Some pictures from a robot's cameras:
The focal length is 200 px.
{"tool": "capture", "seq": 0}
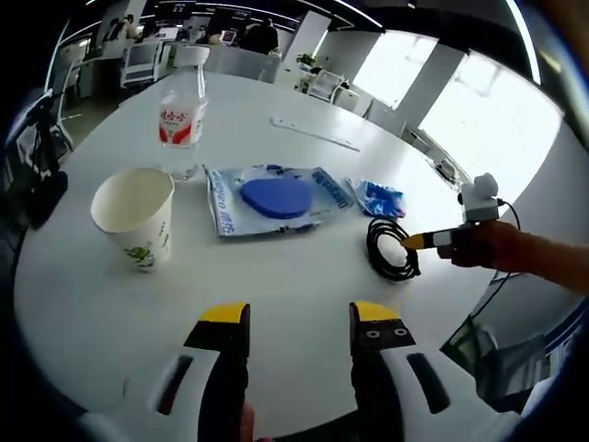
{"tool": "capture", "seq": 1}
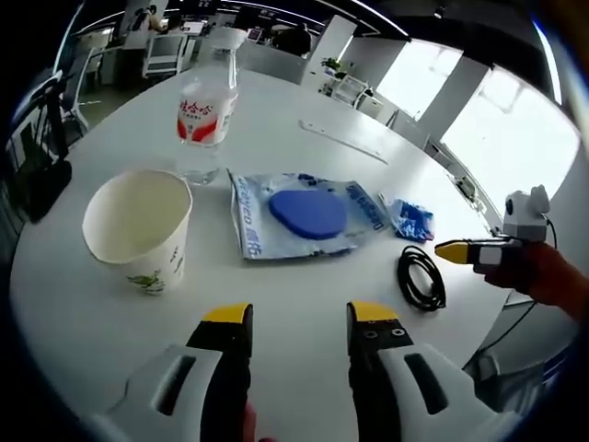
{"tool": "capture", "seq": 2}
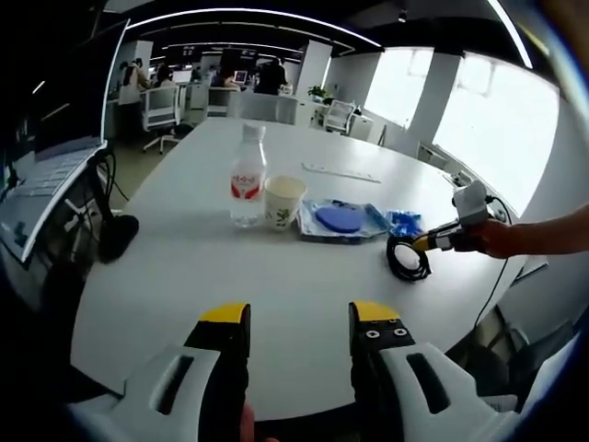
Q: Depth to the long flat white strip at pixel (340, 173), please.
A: It's about 0.613 meters away.
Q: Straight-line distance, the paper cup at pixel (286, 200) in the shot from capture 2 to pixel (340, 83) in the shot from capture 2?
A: It's about 5.904 meters.
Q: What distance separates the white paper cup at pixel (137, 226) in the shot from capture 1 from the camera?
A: Estimated at 0.111 meters.
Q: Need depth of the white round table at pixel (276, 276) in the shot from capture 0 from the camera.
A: 0.198 meters, roughly.
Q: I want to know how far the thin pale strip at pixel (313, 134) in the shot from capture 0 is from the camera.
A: Depth: 0.503 meters.
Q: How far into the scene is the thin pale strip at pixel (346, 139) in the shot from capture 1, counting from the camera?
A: I'd say 0.493 meters.
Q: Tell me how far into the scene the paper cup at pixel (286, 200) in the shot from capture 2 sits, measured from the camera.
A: The paper cup at pixel (286, 200) in the shot from capture 2 sits about 0.301 meters away.
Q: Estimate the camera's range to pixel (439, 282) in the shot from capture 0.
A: 0.310 meters from the camera.
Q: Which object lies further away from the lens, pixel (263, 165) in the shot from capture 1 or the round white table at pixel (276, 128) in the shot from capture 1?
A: The round white table at pixel (276, 128) in the shot from capture 1, it's more distant.
